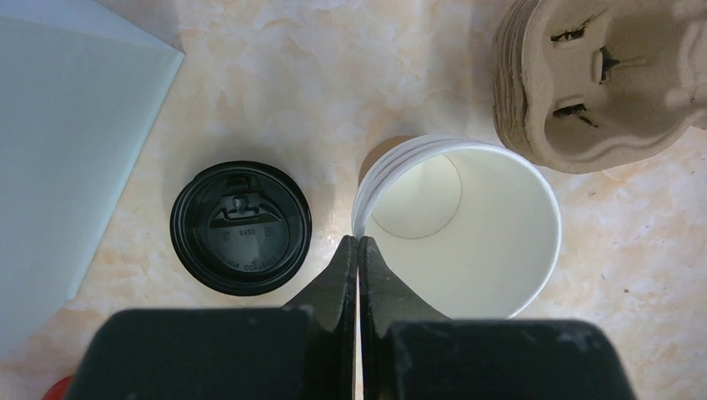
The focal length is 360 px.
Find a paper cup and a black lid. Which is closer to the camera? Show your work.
Paper cup: pixel (458, 210), depth: about 21.6 cm
Black lid: pixel (242, 218), depth: about 24.9 cm
Depths: 21.6 < 24.9
Closer: paper cup
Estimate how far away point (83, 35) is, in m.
0.135
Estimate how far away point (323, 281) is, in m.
0.096
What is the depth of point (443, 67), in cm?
25.3
